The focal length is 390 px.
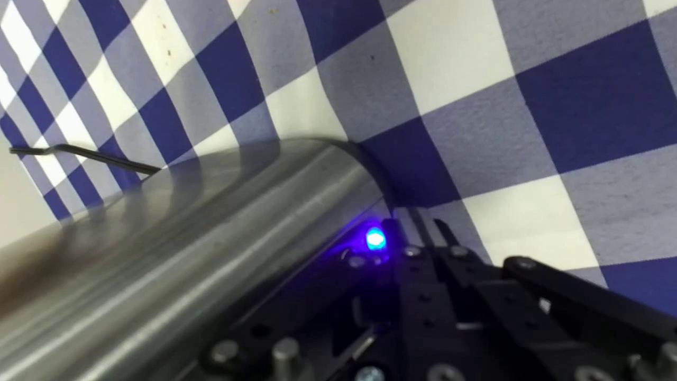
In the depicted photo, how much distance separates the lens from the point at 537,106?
157 millimetres

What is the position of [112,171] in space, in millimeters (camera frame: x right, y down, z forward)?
(-202, -18, 346)

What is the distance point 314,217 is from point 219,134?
12.9 cm

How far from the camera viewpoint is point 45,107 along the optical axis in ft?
1.18

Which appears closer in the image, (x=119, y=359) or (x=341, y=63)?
(x=119, y=359)

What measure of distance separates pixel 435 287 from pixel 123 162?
1.025 ft

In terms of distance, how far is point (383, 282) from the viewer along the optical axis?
0.12 metres

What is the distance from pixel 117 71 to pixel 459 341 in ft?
1.00

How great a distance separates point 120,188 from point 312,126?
0.23 meters

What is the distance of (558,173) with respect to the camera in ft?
0.53

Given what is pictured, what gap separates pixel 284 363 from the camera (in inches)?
3.33

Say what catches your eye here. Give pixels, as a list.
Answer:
- blue light (375, 239)

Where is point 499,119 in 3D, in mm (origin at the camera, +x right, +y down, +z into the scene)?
(68, -31, 166)

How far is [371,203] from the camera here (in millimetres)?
180

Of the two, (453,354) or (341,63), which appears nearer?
(453,354)

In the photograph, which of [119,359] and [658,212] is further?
[658,212]

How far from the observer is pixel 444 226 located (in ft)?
0.49

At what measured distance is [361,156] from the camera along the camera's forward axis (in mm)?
203
